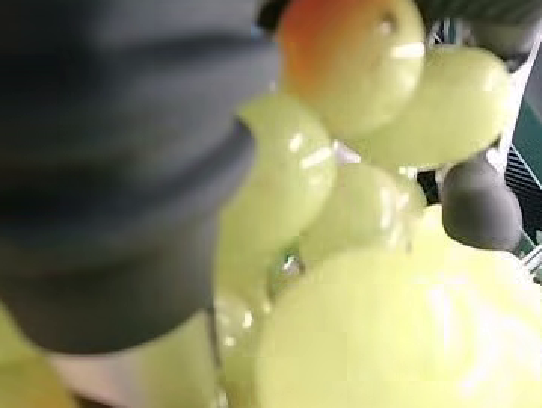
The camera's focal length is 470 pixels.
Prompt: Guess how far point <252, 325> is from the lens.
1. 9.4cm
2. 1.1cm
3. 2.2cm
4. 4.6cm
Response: 1

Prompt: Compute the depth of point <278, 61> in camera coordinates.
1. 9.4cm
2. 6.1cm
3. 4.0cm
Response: 2

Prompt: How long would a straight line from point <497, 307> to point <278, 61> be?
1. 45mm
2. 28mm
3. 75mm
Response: 3

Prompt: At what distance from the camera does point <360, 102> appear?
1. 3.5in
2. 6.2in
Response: 1

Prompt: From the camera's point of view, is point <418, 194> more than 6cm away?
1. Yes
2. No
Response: 1

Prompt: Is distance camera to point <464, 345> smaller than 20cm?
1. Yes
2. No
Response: 1

